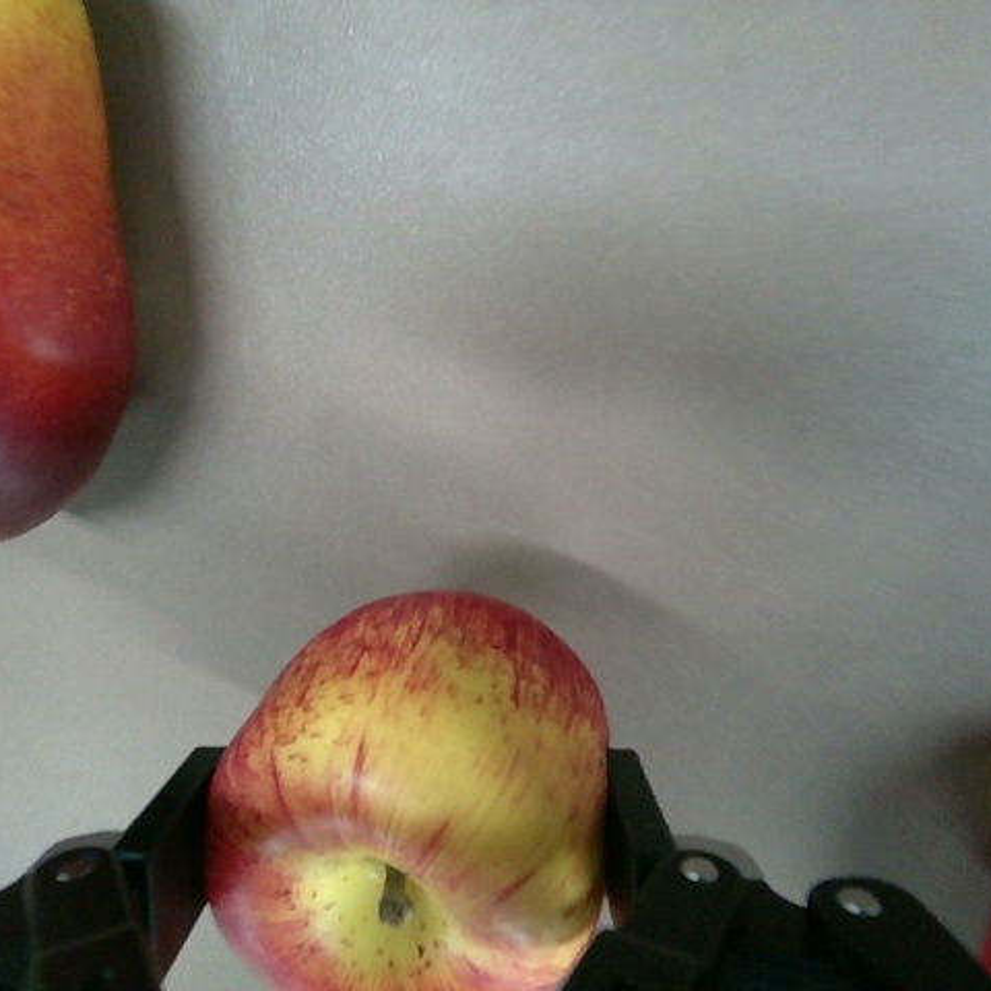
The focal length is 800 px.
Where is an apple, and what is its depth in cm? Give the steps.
Pixel: (407, 793)
Edge pixels: (211, 790), (605, 790)
Apparent size = 605 - 211 = 394 px
Physical size ≈ 6.6 cm
Depth = focal length · physical size / apparent size = 800 · 6.6 / 394 = 13.4 cm
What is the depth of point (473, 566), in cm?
19.7
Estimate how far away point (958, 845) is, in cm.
19.9
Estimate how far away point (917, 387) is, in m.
0.164
